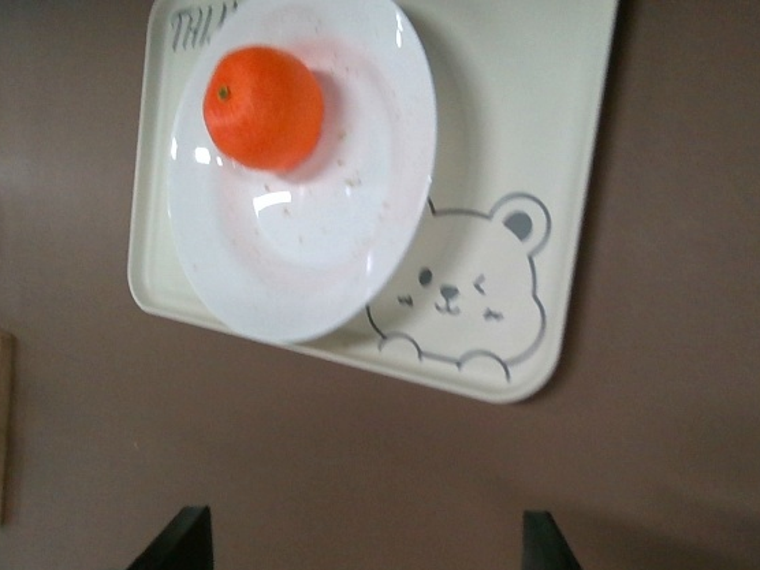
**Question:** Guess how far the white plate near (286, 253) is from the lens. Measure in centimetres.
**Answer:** approximately 37.4 cm

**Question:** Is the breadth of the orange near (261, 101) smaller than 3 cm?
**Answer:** nope

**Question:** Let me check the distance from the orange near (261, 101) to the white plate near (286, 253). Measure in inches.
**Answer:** approximately 4.1 in

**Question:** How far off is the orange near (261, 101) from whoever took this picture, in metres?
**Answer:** approximately 0.308 m

